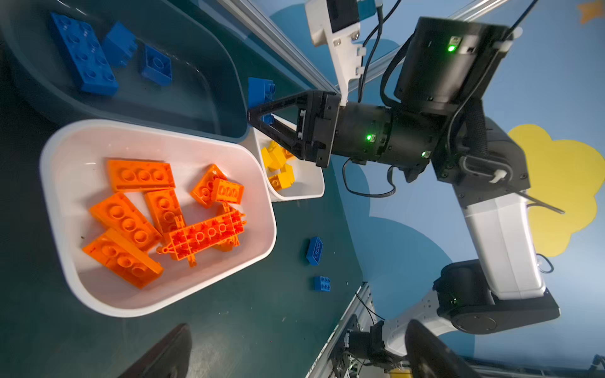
The true width of the orange brick @ (133, 176) is 3.3cm.
From the look of it, the orange brick @ (133, 176) is 24.0cm from the camera.
